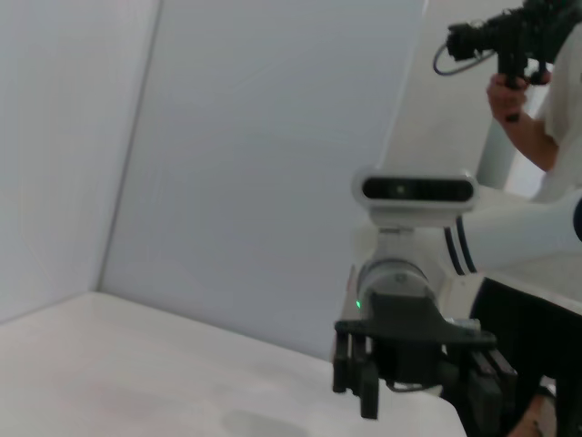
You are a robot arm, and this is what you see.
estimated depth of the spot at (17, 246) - 67.5 centimetres
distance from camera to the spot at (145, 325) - 85.6 centimetres
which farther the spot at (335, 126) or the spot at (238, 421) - the spot at (335, 126)
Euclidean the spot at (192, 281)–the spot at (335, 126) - 34.3 centimetres
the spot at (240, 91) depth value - 83.5 centimetres
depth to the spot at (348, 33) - 81.6 centimetres
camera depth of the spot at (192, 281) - 91.3 centimetres
